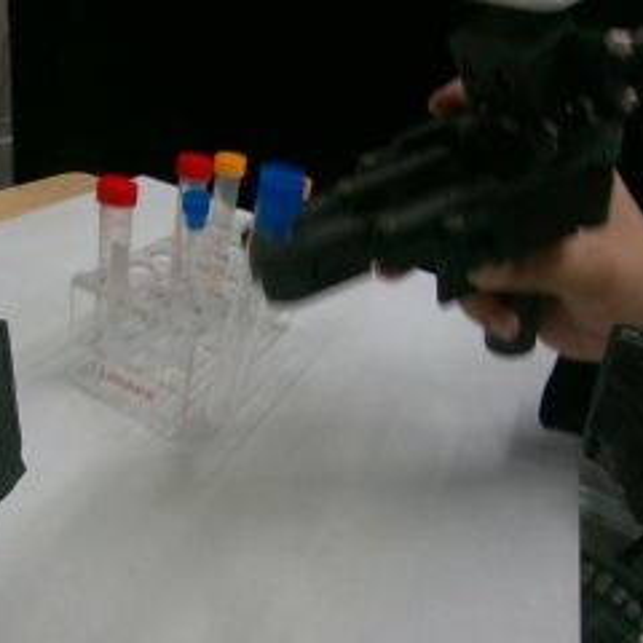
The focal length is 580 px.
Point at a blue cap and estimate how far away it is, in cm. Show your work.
Location: (279, 175)
Opposite edges: (275, 237), (284, 163)
Size in the image = sqrt((284 - 275)^2 + (237 - 163)^2) = 75 px
True size: about 2.6 cm
Depth = focal length * true size / size in the image = 580 * 2.6 / 75 = 20.1 cm
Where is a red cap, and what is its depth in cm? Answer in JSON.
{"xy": [113, 183], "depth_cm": 29.4}
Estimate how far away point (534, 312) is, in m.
0.251
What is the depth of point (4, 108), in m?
2.608
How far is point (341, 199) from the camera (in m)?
0.237
